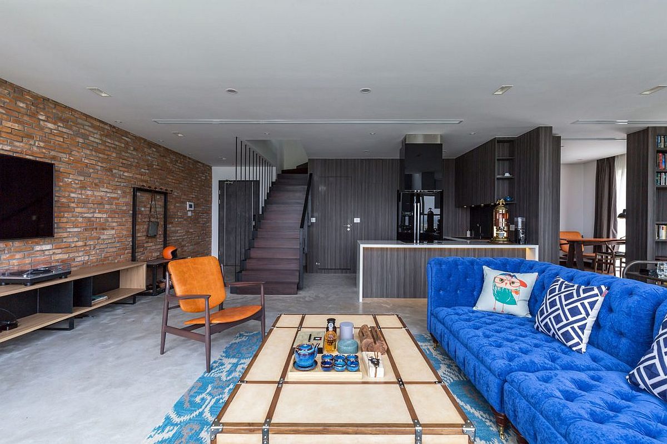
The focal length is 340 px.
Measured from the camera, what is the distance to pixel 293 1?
218cm

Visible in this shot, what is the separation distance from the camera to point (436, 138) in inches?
222

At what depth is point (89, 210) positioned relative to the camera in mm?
4562

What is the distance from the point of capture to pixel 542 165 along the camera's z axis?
4965 mm

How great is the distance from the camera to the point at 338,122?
4.88 m

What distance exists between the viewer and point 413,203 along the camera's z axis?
23.1ft

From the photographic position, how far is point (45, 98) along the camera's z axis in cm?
388

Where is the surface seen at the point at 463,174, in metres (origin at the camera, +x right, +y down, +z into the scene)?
(2.86, -1.04, 7.37)

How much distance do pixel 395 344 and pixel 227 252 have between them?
767cm

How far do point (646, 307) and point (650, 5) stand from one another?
1.93 metres

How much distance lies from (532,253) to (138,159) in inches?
257

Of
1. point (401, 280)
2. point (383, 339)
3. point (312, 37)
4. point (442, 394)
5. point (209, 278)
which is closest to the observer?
point (442, 394)

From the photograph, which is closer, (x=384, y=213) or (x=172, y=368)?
(x=172, y=368)

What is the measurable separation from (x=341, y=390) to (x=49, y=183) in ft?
13.8

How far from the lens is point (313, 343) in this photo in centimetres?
202

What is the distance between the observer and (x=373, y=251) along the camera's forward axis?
17.6 feet

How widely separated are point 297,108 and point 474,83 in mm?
2094

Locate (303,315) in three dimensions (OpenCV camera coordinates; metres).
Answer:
(-0.26, 0.79, 2.85)

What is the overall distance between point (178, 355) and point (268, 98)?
9.45ft

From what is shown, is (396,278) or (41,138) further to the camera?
(396,278)

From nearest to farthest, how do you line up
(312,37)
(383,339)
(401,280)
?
(383,339), (312,37), (401,280)

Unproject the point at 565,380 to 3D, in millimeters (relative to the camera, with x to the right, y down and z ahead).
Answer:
(1142, 782, 1649)

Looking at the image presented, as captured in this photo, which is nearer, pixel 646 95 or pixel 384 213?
pixel 646 95
